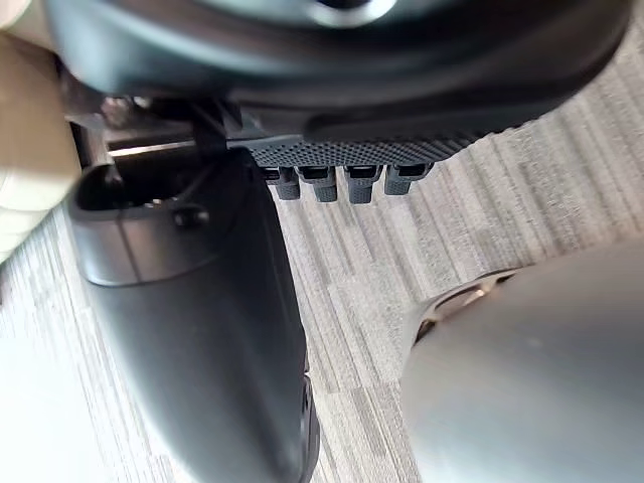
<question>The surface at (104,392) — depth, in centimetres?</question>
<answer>110.6</answer>
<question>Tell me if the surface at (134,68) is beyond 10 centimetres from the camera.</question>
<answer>No</answer>
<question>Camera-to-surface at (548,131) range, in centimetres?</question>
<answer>49.8</answer>
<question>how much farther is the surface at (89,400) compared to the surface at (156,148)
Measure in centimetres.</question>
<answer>110.8</answer>
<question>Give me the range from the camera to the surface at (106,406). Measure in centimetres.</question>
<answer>110.0</answer>
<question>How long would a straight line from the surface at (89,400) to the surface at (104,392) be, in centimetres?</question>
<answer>12.2</answer>
